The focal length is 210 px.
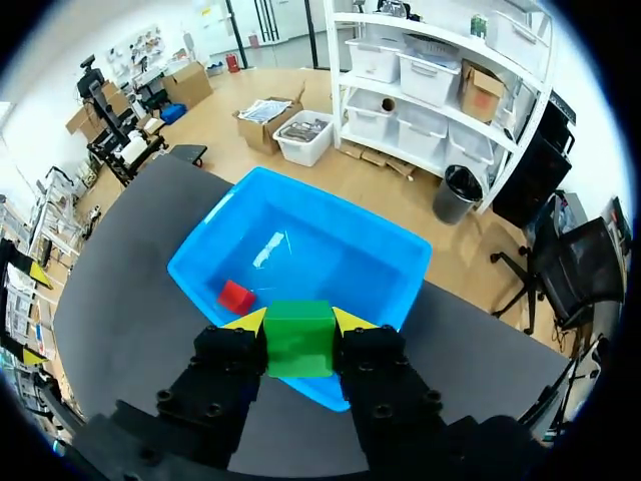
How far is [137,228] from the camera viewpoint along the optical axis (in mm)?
317

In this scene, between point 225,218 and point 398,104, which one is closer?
point 225,218

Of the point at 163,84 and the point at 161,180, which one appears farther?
the point at 163,84

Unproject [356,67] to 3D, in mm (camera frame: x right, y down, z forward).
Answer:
(260, -921, 882)

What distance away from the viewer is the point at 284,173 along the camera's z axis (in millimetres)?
1377

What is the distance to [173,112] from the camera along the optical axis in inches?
81.46

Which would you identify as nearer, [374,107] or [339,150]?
[374,107]

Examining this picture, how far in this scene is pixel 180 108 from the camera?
6.993 ft

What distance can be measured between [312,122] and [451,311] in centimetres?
153.5

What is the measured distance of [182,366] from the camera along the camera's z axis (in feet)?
0.652

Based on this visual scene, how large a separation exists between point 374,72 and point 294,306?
3.997 feet

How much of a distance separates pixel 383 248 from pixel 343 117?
4.288ft

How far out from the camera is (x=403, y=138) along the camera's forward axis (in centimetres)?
106.7

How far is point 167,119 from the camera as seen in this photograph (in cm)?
205.5

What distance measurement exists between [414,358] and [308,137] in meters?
1.395

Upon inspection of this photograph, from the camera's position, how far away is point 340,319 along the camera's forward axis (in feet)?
0.329

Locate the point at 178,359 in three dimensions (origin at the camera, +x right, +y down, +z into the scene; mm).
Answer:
(-171, 165, 204)

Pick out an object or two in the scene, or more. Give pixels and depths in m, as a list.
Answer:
- green cube (299,339): 0.093 m
- red cube (237,296): 0.214 m
- blue box (301,257): 0.259 m
